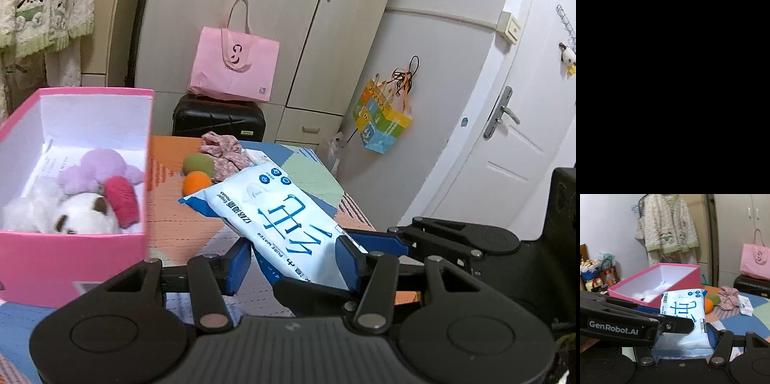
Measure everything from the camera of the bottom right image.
The camera sees the fuzzy cream cardigan at (667,229) at a depth of 99.1 cm.
The camera sees the small white tissue pack at (745,305) at a depth of 32.3 cm.
The camera sees the spot at (625,209) at a depth of 120.2 cm.
The camera sees the spot at (618,289) at a depth of 39.4 cm.
The camera sees the spot at (671,267) at a depth of 53.4 cm.
The camera sees the spot at (679,240) at a depth of 111.2 cm.
